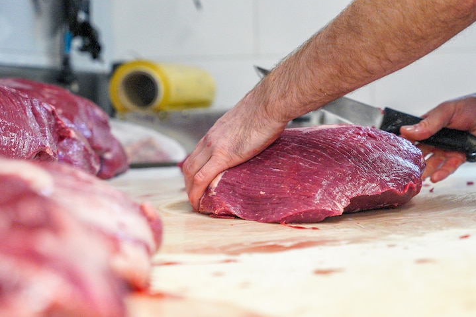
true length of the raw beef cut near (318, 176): 25 cm
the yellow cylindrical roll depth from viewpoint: 172 cm
